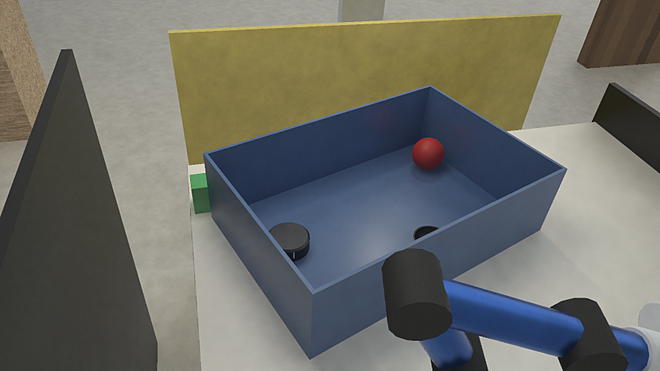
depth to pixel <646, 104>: 131 centimeters
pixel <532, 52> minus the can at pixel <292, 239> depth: 67 centimeters
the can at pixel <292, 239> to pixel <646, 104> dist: 103 centimeters
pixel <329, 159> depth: 116 centimeters
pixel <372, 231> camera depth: 105 centimeters
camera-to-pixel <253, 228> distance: 84 centimeters
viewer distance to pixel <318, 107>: 156 centimeters
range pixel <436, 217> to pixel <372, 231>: 16 centimeters
